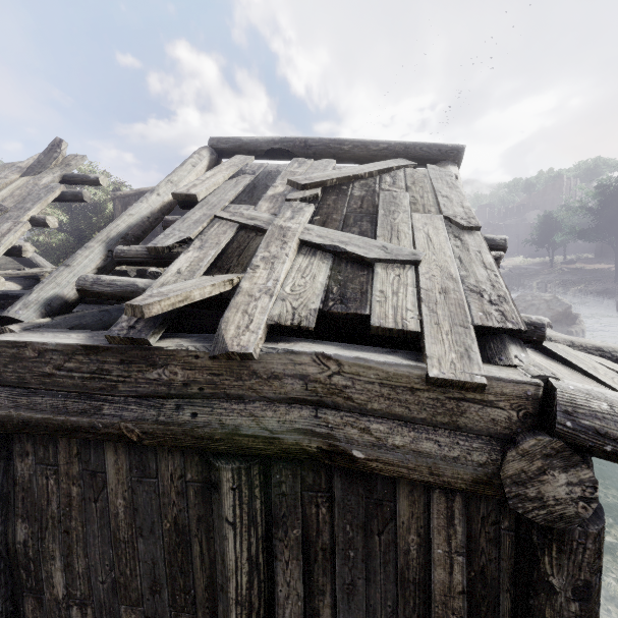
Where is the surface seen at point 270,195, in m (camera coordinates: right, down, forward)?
(-0.54, -1.59, 4.64)

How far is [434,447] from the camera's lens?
217 centimetres

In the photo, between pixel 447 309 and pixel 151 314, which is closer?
pixel 151 314

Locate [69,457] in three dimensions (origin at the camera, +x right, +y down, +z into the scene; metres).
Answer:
(-2.05, 1.28, 2.80)

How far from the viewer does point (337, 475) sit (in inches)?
94.5

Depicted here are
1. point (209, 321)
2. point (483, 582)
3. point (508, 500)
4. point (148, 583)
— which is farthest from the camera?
point (209, 321)

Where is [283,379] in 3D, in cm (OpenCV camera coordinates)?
(-19, 52, 240)

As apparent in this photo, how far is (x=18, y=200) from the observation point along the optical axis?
5.98 m

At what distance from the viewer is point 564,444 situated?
6.45 feet

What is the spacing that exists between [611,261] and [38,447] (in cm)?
6708

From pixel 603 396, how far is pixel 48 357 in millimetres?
4045

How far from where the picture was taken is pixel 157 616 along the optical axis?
9.30 feet

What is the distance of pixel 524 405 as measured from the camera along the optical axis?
2.08 meters

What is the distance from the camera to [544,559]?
215 centimetres

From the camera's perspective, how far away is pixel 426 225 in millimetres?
3723

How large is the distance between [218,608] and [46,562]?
1.64 meters

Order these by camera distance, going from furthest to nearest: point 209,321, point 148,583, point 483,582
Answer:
point 209,321 > point 148,583 > point 483,582

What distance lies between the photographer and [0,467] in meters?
2.90

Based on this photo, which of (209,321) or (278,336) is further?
(209,321)

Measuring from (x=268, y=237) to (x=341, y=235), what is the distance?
786mm

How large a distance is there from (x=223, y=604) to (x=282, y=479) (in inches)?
46.0

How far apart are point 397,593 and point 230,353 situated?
2.22 m

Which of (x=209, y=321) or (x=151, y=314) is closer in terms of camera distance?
(x=151, y=314)
